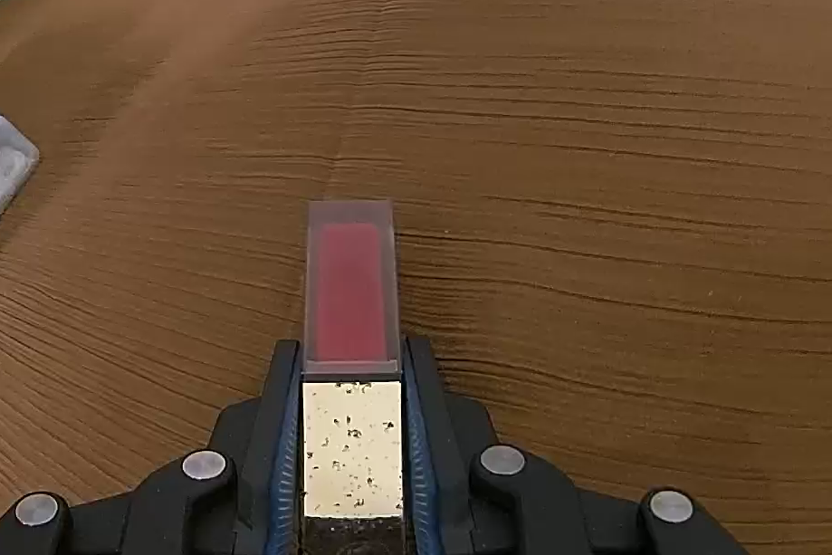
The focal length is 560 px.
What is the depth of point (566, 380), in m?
0.124
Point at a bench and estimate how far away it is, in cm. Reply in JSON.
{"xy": [675, 100], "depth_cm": 15.5}
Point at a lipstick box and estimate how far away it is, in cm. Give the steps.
Location: (351, 326)
Opposite edges: (301, 385), (402, 385)
Apparent span = 402 - 301 = 101 px
Real span ≈ 1.9 cm
Depth = focal length · real span / apparent span = 560 · 1.9 / 101 = 10.5 cm
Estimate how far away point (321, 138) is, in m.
0.199
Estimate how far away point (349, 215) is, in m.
0.130
